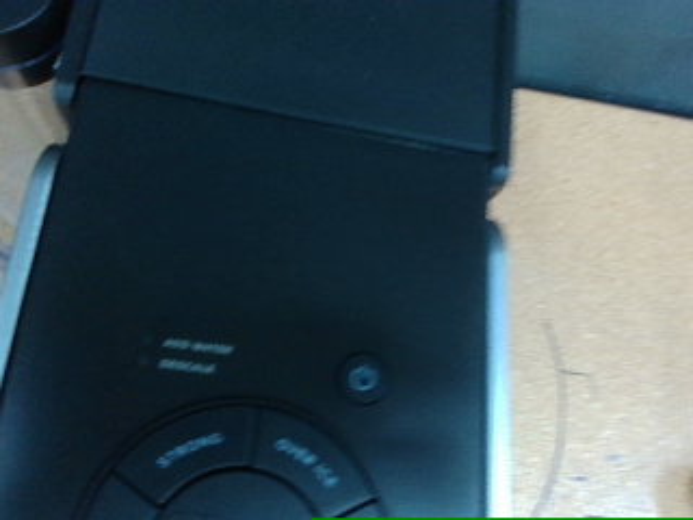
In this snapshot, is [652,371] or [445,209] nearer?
[445,209]

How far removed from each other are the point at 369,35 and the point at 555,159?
388mm

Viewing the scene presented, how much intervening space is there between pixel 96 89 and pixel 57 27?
0.027 m

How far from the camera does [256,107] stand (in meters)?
0.173

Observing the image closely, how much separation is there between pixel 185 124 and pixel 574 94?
474mm

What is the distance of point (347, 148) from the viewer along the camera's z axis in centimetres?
17.4

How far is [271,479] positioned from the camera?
0.480ft

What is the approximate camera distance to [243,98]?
173 millimetres

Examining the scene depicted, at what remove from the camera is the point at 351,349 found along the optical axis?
6.23 inches

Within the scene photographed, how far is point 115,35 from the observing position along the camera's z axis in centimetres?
17.1

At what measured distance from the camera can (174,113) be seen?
0.168 m

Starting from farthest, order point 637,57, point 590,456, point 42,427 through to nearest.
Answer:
point 637,57
point 590,456
point 42,427

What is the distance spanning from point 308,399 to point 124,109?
0.279 feet

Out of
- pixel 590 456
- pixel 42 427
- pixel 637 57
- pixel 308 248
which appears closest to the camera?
pixel 42 427

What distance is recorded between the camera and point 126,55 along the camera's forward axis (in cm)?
17.0

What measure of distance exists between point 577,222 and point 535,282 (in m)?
0.064

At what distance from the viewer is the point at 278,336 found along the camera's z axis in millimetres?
156

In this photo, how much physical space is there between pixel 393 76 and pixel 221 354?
0.290ft

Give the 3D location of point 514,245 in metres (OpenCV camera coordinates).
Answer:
(0.121, -0.010, 0.512)

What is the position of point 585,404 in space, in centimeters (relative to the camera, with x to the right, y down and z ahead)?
(16.7, 10.6, 48.7)

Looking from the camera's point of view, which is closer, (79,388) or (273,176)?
(79,388)

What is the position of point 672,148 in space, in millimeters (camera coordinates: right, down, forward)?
(266, -94, 564)
